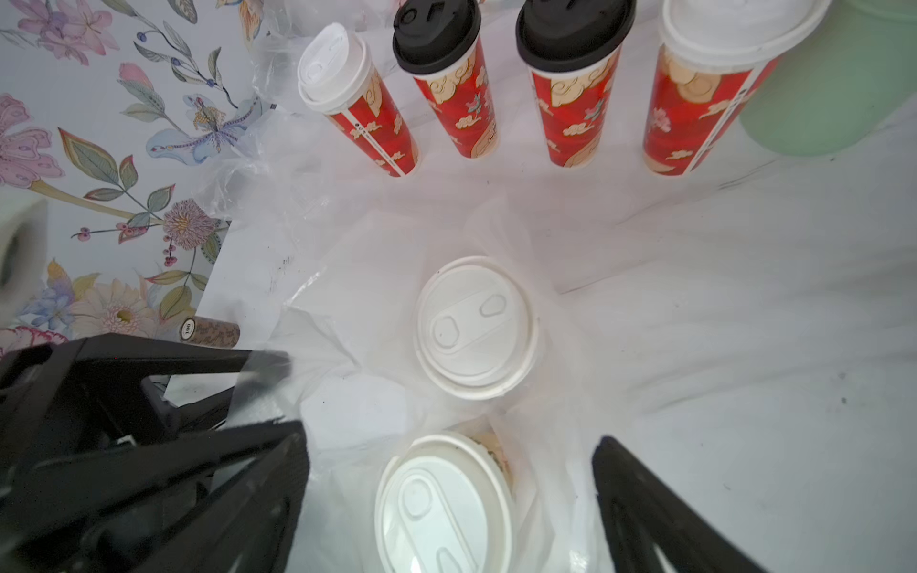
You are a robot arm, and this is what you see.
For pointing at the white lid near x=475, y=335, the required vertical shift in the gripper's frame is down.
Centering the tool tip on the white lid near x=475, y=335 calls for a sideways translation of 16 millimeters right.
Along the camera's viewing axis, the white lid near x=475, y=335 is 201 millimeters out.
